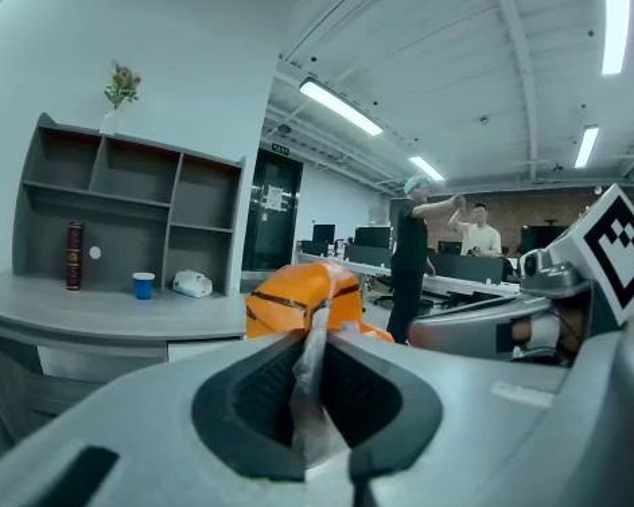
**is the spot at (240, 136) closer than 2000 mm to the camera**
Yes

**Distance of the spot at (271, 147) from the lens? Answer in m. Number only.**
3.188

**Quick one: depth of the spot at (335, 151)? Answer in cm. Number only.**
378.2

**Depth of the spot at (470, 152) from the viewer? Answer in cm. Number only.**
296.8

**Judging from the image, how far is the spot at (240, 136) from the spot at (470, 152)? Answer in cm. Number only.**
400.1

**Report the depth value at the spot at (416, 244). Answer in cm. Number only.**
154.1

